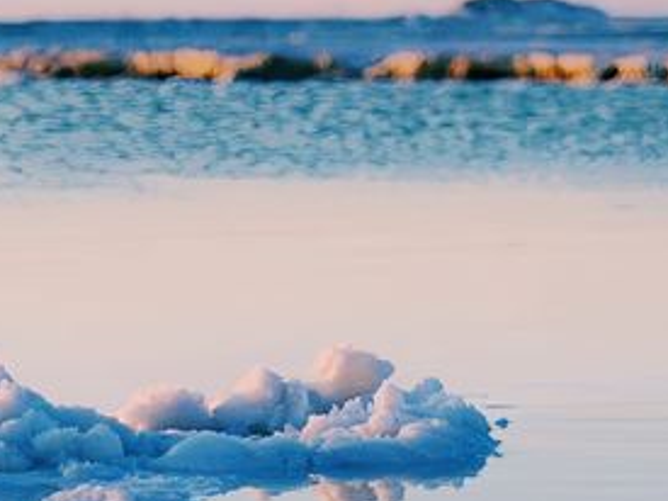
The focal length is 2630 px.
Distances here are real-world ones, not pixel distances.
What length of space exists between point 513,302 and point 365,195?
10.7 m

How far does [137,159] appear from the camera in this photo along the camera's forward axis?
109 ft

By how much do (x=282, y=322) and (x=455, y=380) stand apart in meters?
2.57

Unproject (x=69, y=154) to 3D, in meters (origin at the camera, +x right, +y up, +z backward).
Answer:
(-3.44, 1.25, -34.50)

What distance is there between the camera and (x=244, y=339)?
1398 cm

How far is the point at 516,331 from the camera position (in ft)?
46.4

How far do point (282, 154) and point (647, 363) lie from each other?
2218 cm

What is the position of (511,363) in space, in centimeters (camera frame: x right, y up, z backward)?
(86, -55, -1282)

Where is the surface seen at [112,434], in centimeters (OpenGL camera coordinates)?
(-81, -68, -978)

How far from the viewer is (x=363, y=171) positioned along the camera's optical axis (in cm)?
3070

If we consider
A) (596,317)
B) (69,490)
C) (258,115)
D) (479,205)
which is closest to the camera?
(69,490)

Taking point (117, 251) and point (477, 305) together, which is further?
point (117, 251)

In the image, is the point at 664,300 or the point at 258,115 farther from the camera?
the point at 258,115

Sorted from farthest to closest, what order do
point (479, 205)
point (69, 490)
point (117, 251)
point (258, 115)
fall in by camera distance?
point (258, 115), point (479, 205), point (117, 251), point (69, 490)

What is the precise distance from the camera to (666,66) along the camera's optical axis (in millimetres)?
65538

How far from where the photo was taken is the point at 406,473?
9896 millimetres

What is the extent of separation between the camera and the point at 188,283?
55.4 feet

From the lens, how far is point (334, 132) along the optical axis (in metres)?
40.6

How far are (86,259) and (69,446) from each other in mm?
8990

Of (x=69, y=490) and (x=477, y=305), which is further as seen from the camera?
(x=477, y=305)

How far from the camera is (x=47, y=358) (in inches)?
516

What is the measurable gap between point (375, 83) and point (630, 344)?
168ft

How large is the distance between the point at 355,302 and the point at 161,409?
5.31 metres
